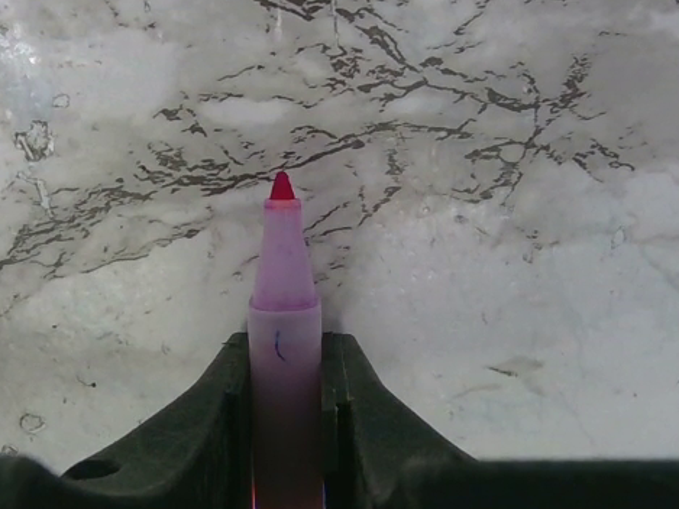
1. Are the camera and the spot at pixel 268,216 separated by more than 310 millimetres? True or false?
false
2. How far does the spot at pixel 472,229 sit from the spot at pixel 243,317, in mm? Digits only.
57
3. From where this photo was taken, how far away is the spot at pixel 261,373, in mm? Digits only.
121
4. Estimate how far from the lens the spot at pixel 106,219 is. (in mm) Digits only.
137
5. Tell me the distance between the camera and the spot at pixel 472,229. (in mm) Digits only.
146
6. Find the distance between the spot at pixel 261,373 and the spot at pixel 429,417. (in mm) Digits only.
62
